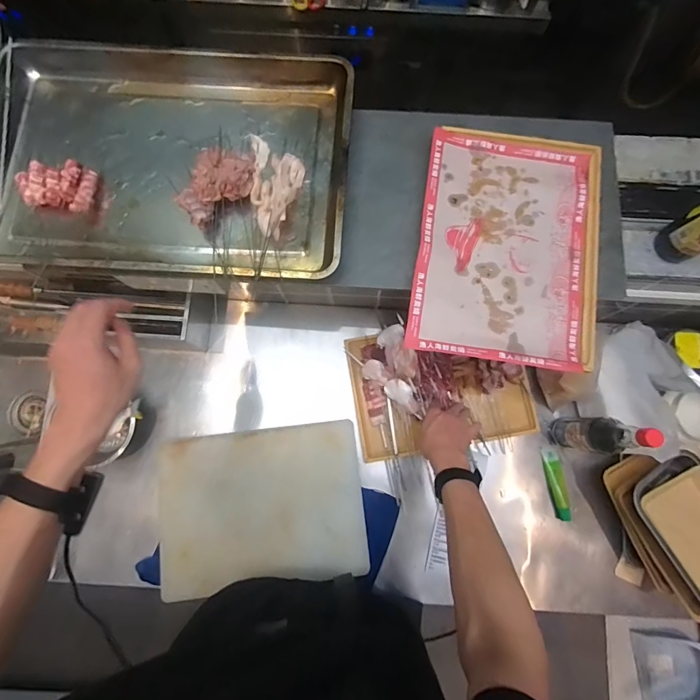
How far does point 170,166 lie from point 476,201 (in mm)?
500

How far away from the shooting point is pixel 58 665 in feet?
2.140

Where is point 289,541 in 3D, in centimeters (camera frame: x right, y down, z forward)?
(-11.6, 36.9, 74.3)

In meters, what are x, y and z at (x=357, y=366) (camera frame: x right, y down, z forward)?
(0.015, 0.035, 0.804)

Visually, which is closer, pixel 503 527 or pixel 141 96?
pixel 141 96

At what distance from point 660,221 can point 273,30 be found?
139.8cm

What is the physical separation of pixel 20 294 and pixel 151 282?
0.782 ft

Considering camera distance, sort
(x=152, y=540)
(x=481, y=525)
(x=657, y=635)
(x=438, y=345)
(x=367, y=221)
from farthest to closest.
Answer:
(x=657, y=635)
(x=152, y=540)
(x=367, y=221)
(x=438, y=345)
(x=481, y=525)

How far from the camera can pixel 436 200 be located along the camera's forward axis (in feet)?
1.954

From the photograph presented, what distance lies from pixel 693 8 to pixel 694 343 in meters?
1.730

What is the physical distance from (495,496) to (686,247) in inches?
21.80

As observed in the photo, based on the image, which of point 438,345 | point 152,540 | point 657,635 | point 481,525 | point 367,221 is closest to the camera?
point 481,525

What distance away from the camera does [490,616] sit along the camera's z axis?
40.1cm

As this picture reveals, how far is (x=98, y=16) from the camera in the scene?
4.184 ft

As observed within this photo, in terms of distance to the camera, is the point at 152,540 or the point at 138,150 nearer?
the point at 138,150

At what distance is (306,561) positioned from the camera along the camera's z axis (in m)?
0.730

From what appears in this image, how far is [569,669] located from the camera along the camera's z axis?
4.611ft

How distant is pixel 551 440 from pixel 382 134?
66.8 cm

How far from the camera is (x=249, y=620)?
0.475 m

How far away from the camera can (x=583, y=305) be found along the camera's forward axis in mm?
567

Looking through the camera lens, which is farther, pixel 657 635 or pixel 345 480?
pixel 657 635

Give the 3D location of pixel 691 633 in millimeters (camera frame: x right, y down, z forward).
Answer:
(1226, 1016, 1384)

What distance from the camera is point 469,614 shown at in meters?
0.419
